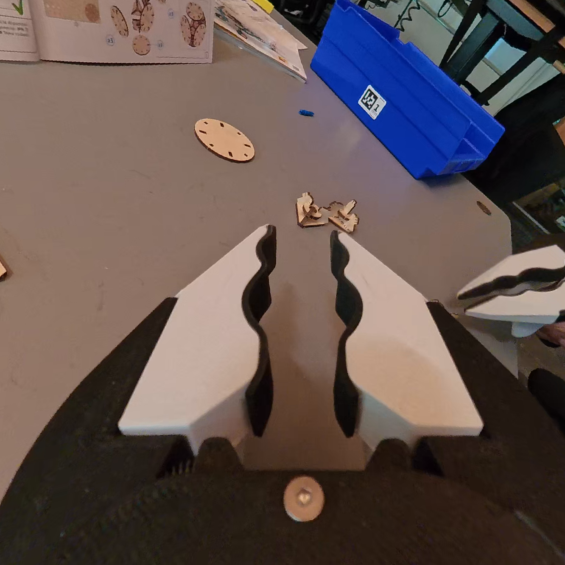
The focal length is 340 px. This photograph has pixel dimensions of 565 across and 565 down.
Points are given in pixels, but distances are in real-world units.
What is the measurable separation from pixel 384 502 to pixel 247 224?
21.5cm

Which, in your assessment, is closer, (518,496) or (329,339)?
(518,496)

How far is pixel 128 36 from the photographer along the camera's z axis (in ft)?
0.924

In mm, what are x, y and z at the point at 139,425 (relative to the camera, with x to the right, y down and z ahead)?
(-26, 26, 68)

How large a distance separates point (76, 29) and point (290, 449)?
12.31 inches

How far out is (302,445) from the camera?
17.3 cm

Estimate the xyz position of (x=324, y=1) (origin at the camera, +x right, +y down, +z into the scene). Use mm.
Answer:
(309, -1971, 2280)

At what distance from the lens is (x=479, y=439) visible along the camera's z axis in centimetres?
6.1

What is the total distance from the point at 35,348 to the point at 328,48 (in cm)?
55.7

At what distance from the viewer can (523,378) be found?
431mm

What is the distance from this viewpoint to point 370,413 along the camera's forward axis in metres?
0.070

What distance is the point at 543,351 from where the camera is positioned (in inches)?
19.63

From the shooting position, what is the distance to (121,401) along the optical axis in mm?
72

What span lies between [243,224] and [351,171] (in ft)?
0.663

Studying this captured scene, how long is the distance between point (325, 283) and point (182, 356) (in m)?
0.180

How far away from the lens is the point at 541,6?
1135 mm

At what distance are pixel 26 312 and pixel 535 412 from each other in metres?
0.179

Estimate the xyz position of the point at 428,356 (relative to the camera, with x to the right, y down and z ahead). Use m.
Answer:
(0.034, 0.017, 0.076)

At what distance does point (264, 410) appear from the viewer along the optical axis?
0.247ft
